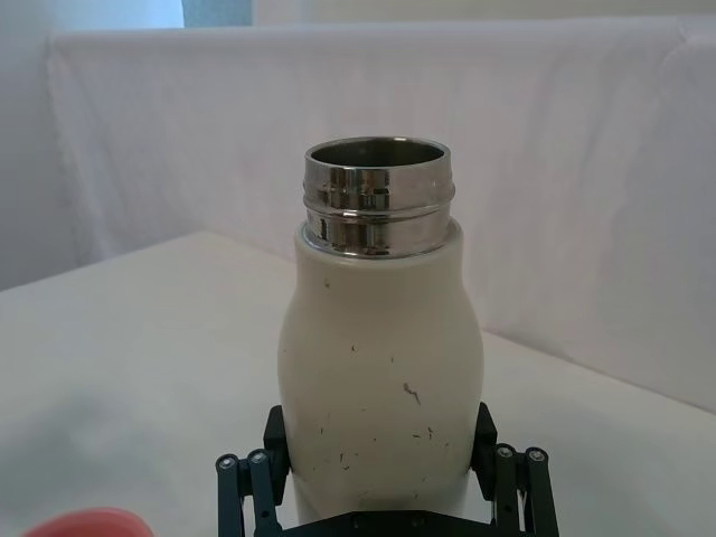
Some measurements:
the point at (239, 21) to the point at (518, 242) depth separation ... 417 mm.
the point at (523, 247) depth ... 415 mm.
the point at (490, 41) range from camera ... 370 mm.
